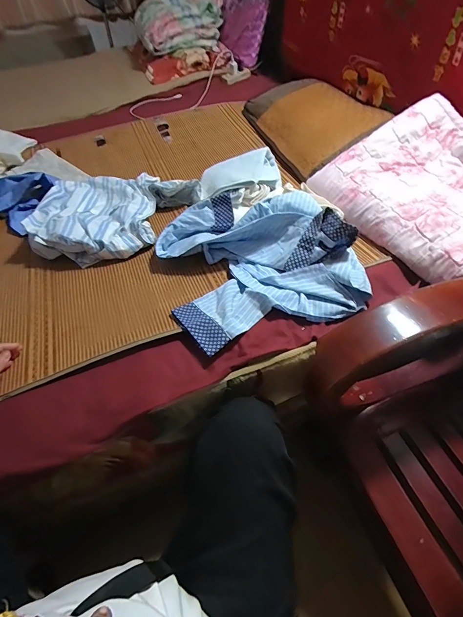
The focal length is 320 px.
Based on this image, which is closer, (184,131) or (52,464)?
(52,464)

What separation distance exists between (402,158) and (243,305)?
20.84 inches

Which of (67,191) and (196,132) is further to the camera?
(196,132)

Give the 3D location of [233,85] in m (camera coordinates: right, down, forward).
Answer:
(0.008, -0.990, 1.443)

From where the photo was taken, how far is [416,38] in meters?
0.820

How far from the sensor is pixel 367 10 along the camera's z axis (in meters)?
0.932

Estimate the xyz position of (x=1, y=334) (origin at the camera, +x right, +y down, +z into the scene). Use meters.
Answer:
(-0.437, 0.049, 0.616)

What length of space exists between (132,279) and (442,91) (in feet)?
2.937

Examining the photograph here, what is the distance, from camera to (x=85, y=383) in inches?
21.10

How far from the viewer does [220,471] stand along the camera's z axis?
0.445 m

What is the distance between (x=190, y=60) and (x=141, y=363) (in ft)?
5.304

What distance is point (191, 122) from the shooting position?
3.783 feet

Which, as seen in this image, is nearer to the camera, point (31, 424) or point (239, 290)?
point (31, 424)

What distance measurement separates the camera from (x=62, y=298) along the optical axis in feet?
2.221

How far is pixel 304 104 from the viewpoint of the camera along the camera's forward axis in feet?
3.456

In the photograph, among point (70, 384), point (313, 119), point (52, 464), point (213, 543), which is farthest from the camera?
point (313, 119)

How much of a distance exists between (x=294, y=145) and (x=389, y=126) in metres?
0.283

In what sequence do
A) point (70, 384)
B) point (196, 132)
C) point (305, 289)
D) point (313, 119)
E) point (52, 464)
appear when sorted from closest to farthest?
point (52, 464), point (70, 384), point (305, 289), point (313, 119), point (196, 132)

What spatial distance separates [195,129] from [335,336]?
0.981 metres

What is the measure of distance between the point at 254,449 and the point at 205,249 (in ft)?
1.392

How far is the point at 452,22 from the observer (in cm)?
72.5

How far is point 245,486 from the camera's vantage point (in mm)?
427

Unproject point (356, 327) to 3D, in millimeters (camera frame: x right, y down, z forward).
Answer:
(177, 27, 462)
